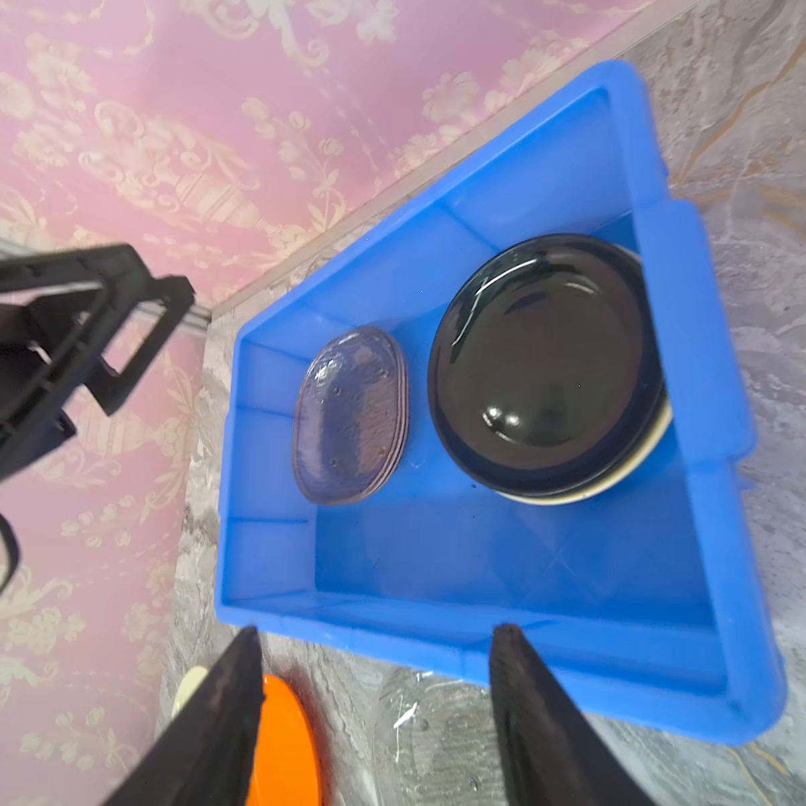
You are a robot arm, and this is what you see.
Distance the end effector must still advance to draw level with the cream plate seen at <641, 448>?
I'd say 12.5cm.
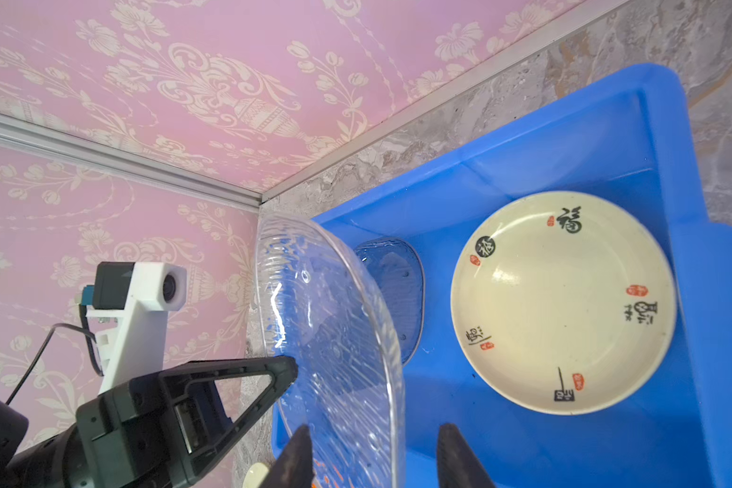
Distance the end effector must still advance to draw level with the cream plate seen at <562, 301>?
I'd say 13.6cm.
